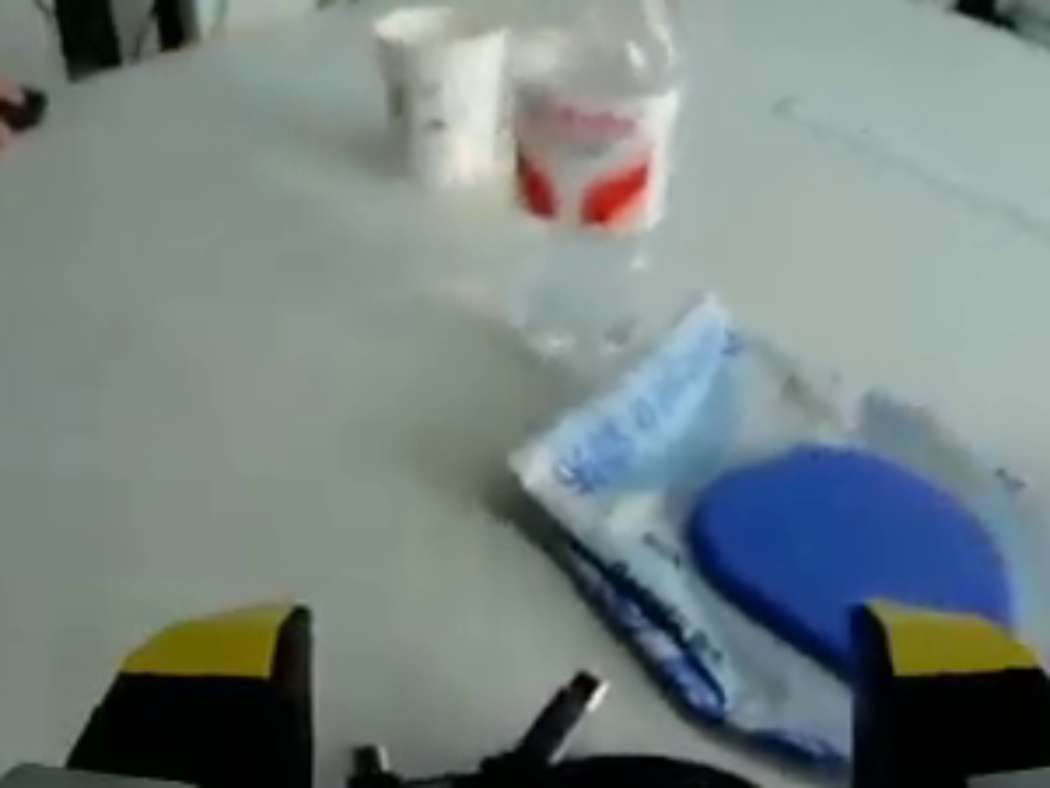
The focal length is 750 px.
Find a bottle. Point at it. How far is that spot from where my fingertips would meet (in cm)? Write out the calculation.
Where the fingertips would meet: pixel (632, 594), depth ≈ 12.8 cm
Bottle: pixel (593, 57), depth ≈ 20.9 cm
Forward = object depth − fingertip depth = 20.9 − 12.8 = 8.1 cm
Right of the fingertips ≈ -0.5 cm
Down from the fingertips ≈ -12.3 cm
Distance = √(forward² + right² + down²) = √(8.1² + (-0.5)² + (-12.3)²) = 14.7 cm
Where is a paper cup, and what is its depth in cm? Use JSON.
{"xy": [442, 92], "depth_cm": 36.4}
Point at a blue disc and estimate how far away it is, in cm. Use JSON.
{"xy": [817, 530], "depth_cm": 20.8}
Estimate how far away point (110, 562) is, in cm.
19.2
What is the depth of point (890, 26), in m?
0.775
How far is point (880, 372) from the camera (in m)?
0.288
